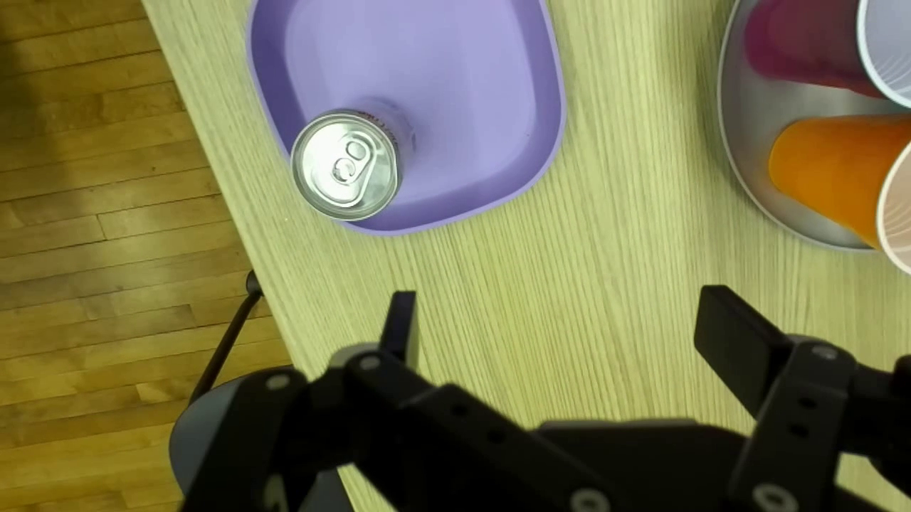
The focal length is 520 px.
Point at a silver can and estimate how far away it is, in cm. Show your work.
Position in the image: (352, 150)
Endpoints: (339, 109), (372, 215)
Size in the image = √((372 − 339)² + (215 − 109)²) = 111 px
Real size ≈ 5.5 cm
Depth = focal length × real size / size in the image = 520 × 5.5 / 111 = 25.8 cm
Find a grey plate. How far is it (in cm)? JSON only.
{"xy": [764, 104], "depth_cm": 35.5}
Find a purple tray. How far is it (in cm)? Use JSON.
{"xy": [453, 57], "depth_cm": 34.6}
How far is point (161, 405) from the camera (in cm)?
131.8
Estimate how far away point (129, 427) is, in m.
1.341
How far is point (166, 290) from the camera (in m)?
1.214
